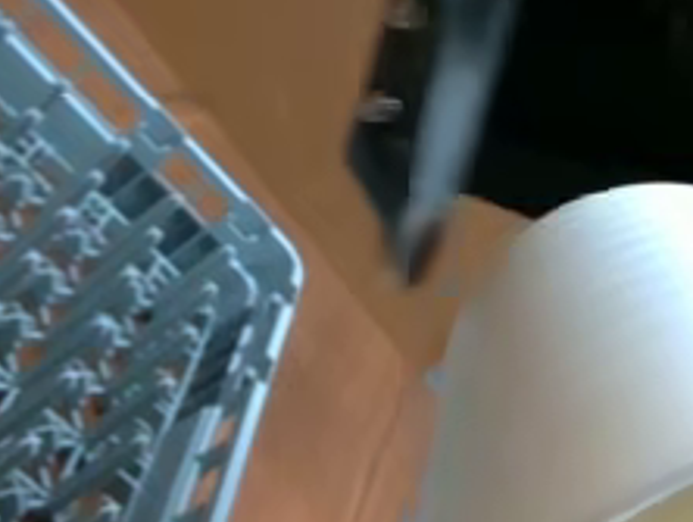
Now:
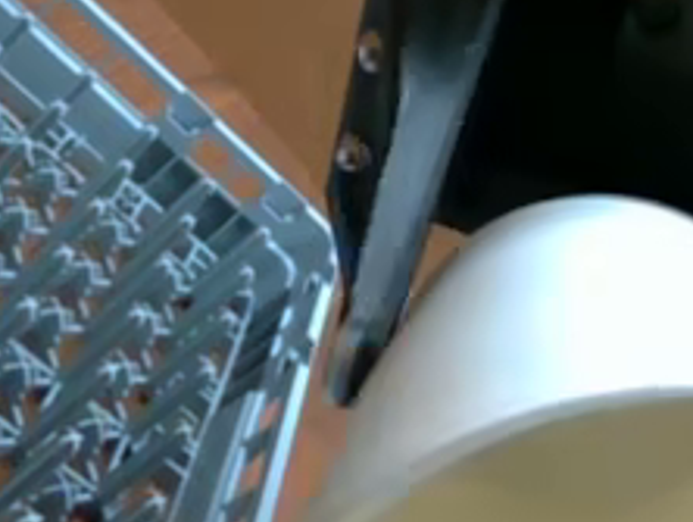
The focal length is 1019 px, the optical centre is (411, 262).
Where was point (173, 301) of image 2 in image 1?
[133, 314]
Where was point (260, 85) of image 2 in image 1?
[230, 107]
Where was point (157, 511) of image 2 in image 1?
[109, 520]
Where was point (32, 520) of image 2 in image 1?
out of view
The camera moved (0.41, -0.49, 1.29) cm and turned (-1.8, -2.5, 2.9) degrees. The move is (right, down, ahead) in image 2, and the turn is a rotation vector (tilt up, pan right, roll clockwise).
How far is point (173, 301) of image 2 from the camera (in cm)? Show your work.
Same point in image 1: (133, 314)
Lens distortion: small
With the camera's turn undone = (133, 314) rotated by (1.8, 2.5, -2.9) degrees = (183, 294)
Parallax in x = 183 - 173 = 10 px
Pixels from centre = 183 - 411 = -228 px
Depth = (focal length · move right - pixels from centre · move ahead) / parallax = (1019 · 0.41 - (-228) · 1.29) / 10 = (417.79 - (-294.12)) / 10 = 711.91 / 10 = 71.2 cm
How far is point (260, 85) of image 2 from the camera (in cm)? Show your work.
Same point in image 1: (230, 107)
Lens distortion: small
With the camera's turn undone = (230, 107) rotated by (1.8, 2.5, -2.9) degrees = (266, 84)
Parallax in x = 266 - 260 = 6 px, too small to triangulate
Depth ≈ 101.1 cm
